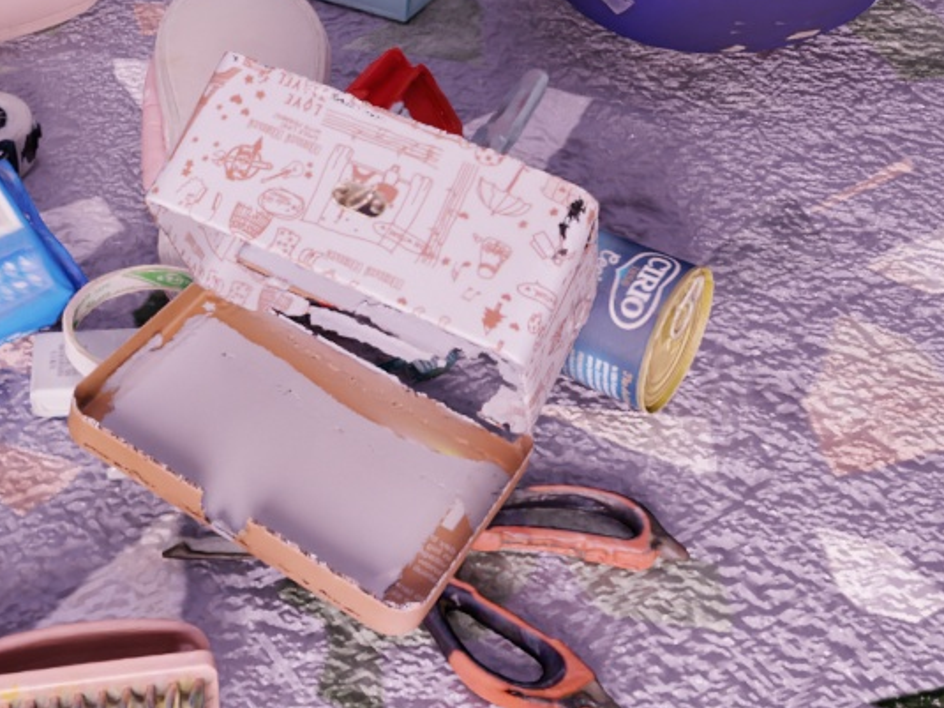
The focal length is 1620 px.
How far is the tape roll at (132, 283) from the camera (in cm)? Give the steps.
Edges: (76, 370), (188, 270)
Physical size ~ 7.3 cm
Size in the image = sqrt((188 - 76)**2 + (370 - 270)**2) = 150 px
Distance = focal length * physical size / size in the image = 1620 * 7.3 / 150 = 78.8 cm
